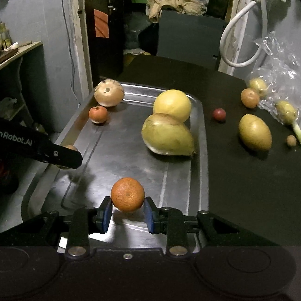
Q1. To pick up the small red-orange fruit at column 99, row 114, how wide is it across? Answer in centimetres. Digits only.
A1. 3.3

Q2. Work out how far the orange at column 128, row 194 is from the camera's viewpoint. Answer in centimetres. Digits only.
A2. 13.7

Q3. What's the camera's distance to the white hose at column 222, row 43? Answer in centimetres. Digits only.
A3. 43.9

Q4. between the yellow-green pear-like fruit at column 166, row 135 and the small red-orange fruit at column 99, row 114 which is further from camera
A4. small red-orange fruit

